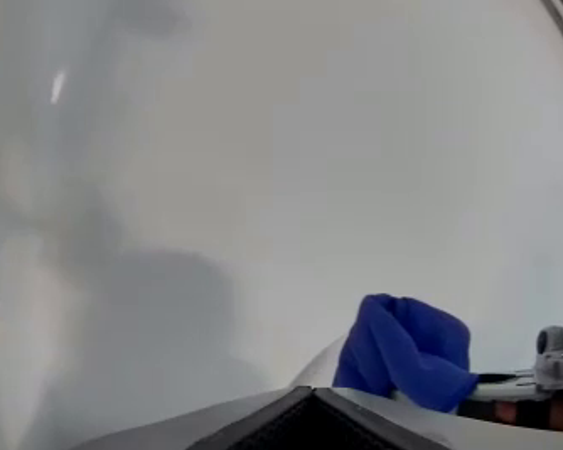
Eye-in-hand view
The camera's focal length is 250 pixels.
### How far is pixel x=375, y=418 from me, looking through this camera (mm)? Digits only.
67

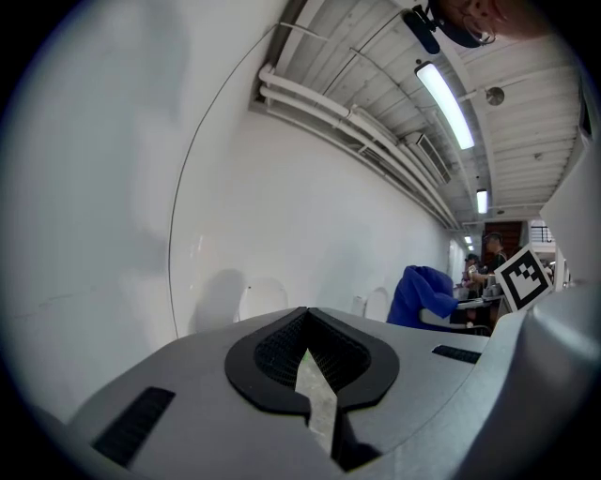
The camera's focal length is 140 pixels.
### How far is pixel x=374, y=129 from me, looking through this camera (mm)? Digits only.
1325

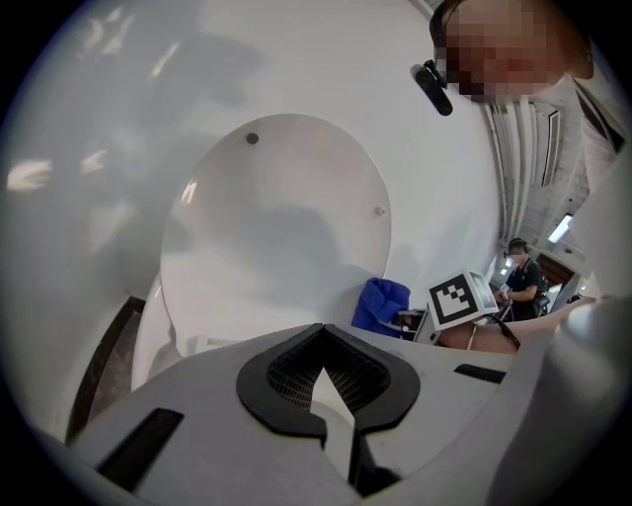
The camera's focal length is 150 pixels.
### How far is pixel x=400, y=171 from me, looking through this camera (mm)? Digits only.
630

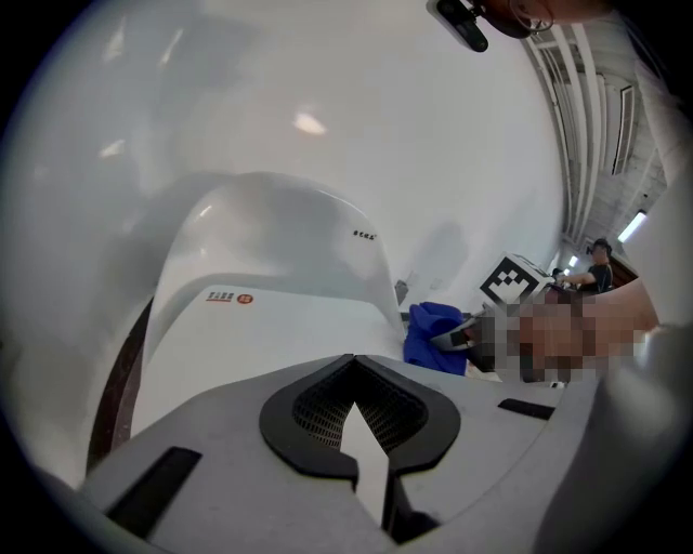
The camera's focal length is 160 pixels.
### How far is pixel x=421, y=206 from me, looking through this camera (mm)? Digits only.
699

